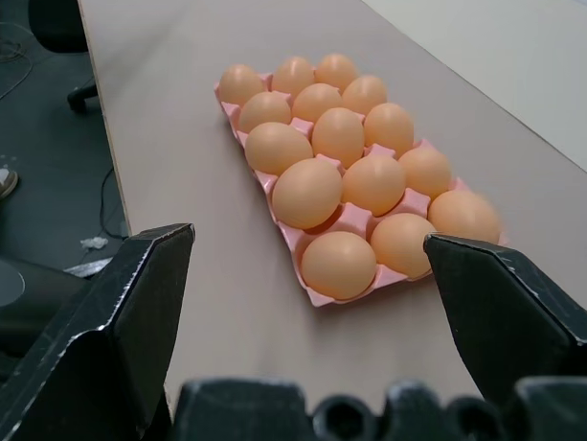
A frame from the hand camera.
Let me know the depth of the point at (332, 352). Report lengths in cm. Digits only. 21.2
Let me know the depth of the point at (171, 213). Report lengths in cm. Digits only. 27.6
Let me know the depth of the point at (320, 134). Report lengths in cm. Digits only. 27.6
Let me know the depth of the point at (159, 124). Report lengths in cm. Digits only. 34.3
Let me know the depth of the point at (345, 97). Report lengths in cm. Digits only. 31.9
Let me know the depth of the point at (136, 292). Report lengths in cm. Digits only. 6.3
